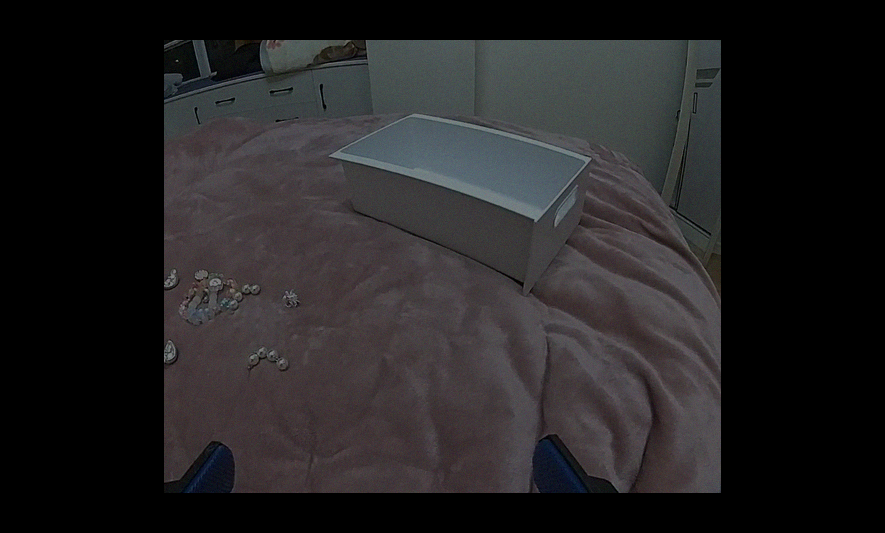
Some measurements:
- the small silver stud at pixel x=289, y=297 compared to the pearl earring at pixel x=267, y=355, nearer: pearl earring
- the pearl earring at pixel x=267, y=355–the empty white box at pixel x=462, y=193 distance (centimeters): 25.3
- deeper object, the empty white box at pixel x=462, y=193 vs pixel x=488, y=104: pixel x=488, y=104
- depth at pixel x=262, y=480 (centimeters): 23.3
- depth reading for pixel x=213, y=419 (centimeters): 26.6
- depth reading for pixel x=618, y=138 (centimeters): 135.4
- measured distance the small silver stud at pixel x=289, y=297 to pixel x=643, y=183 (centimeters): 57.9
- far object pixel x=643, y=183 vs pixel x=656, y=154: pixel x=656, y=154
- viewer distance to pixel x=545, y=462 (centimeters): 9.9
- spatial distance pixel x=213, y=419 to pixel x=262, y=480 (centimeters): 8.1
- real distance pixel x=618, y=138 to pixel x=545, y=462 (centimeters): 156.5
